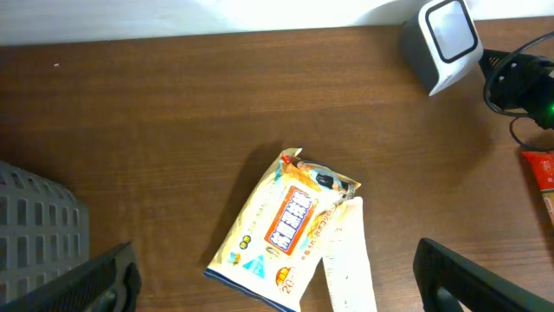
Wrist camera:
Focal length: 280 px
How far is it, along the gripper's heading, from the fingertips to the grey basket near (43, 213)? Round it.
0.17m
In order to align with the grey basket, should the arm translate left or right?
Left
